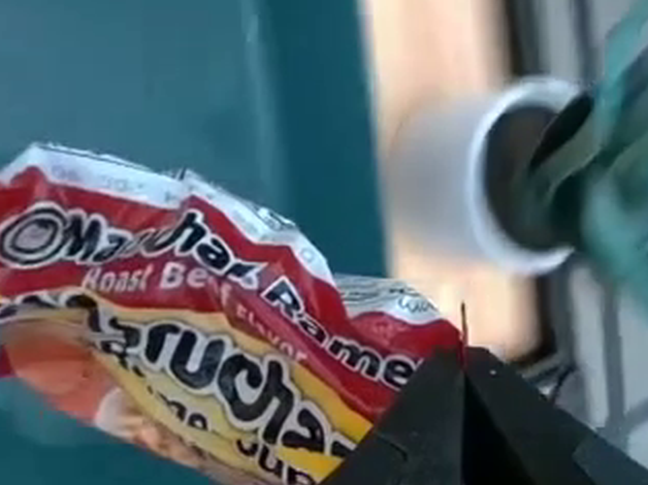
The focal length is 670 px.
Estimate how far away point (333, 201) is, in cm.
30.8
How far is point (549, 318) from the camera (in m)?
0.458
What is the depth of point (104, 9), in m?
0.289
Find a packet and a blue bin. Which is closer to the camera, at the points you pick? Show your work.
Packet: pixel (184, 329), depth ~ 12.0 cm
Blue bin: pixel (114, 17), depth ~ 29.1 cm
Depths: 12.0 < 29.1
Closer to the camera: packet
